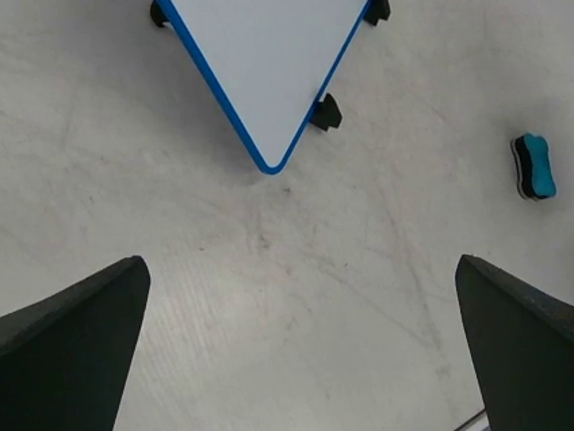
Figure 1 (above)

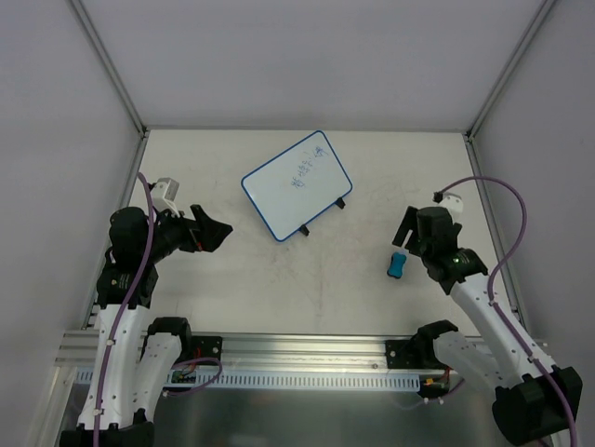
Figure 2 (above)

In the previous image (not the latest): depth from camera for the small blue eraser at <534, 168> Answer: 56.2 cm
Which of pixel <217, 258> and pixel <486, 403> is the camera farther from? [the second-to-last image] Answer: pixel <217, 258>
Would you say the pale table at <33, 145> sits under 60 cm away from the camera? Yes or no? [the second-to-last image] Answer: yes
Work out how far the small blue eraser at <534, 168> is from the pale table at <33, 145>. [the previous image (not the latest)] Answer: 48.2 cm
